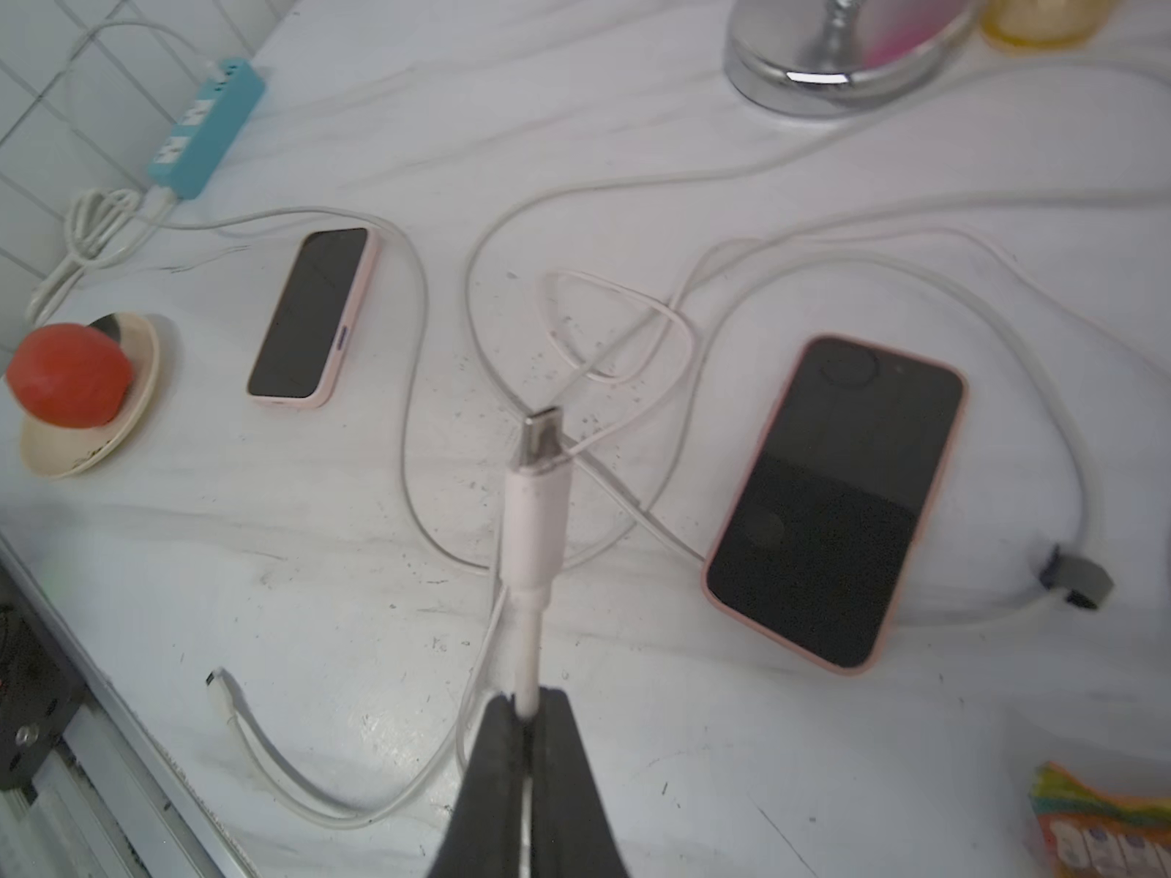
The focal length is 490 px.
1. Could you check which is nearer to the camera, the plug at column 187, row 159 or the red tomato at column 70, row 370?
red tomato
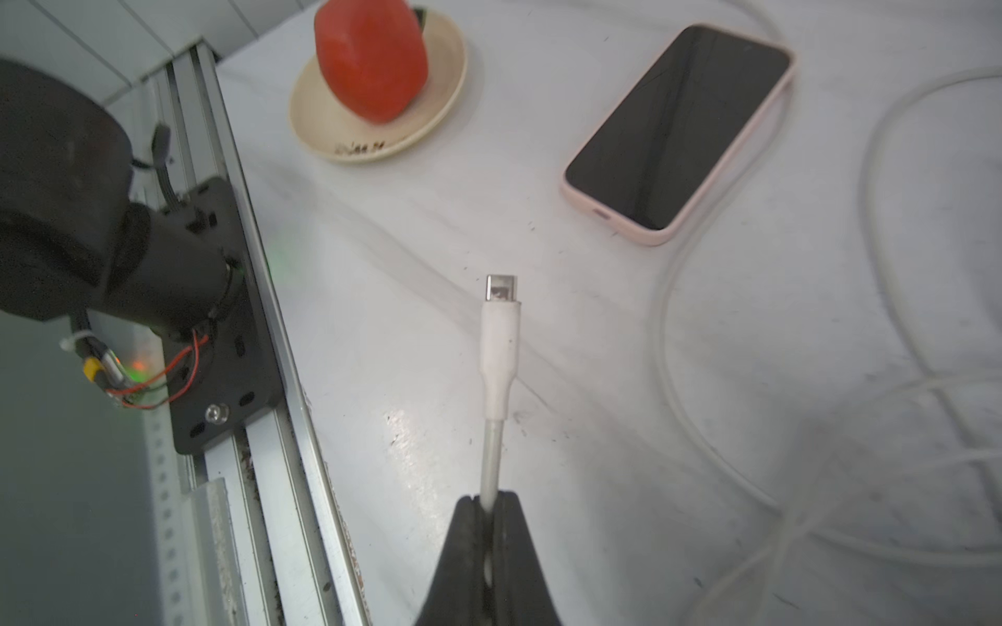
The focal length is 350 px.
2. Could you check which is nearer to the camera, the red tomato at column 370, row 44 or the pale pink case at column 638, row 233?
pale pink case
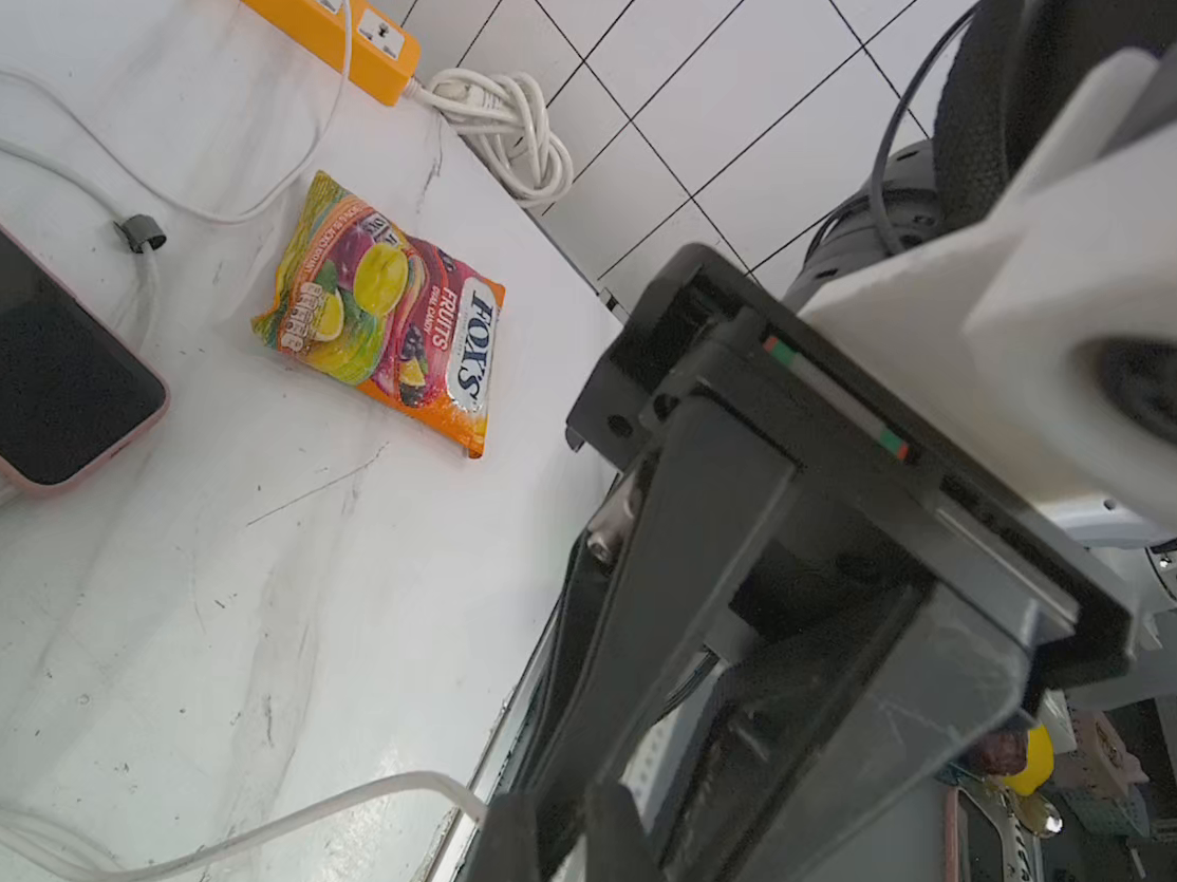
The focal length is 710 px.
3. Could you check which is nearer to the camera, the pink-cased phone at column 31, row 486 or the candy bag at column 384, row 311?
pink-cased phone
